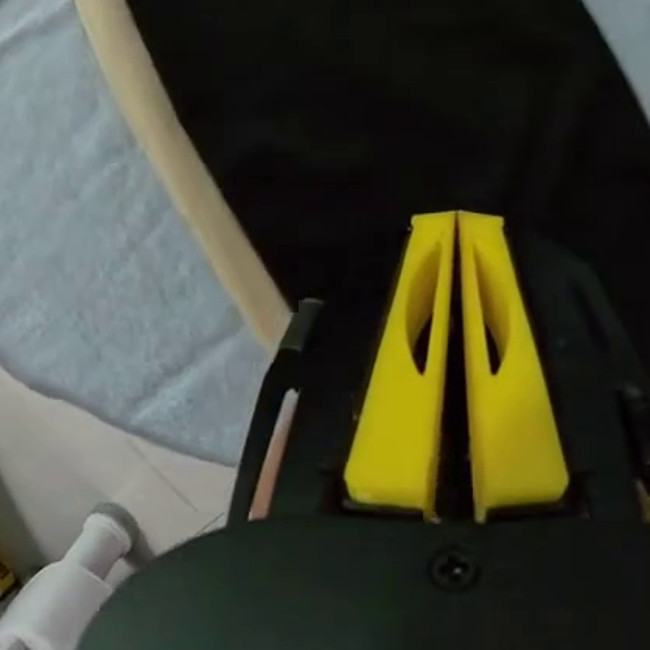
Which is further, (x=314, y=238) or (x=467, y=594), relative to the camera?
(x=314, y=238)

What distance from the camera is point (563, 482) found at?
6.1cm

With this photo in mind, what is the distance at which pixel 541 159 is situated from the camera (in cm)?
23.0

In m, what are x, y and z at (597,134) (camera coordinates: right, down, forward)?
(0.175, -0.121, 0.227)

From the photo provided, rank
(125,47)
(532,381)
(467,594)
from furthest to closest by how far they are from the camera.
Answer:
(125,47)
(532,381)
(467,594)

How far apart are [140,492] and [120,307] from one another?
122.1cm

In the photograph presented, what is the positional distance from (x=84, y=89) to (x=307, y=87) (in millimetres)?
144

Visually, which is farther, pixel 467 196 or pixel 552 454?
pixel 467 196

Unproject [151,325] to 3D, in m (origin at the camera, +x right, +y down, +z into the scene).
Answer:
(-0.101, 0.004, 0.253)

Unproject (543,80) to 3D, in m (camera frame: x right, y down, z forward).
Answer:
(0.134, -0.155, 0.223)

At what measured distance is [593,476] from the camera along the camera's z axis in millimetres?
60

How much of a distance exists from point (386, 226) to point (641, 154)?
0.190m

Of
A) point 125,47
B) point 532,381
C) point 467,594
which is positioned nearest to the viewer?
point 467,594

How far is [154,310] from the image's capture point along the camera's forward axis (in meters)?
0.252

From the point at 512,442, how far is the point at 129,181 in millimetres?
248

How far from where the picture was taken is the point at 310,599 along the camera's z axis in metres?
0.053

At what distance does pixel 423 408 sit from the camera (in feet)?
0.250

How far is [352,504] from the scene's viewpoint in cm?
7.0

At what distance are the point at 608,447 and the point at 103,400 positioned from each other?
0.885 ft

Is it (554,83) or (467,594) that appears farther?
(554,83)

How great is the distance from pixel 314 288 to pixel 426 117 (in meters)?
0.117

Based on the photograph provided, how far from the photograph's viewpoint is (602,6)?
22.3cm

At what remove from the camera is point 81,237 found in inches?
9.71
